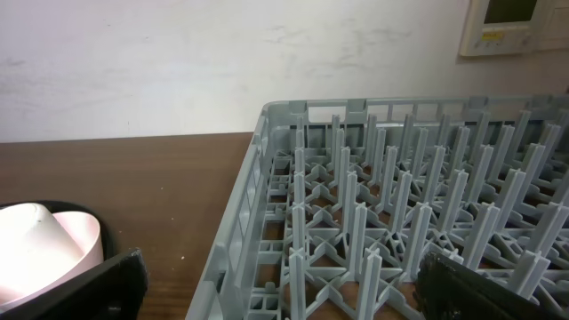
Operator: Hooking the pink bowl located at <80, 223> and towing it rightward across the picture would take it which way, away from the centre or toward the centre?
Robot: Toward the centre
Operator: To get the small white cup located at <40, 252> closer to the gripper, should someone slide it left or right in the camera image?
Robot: Right
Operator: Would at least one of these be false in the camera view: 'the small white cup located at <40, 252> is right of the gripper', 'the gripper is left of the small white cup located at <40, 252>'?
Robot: Yes
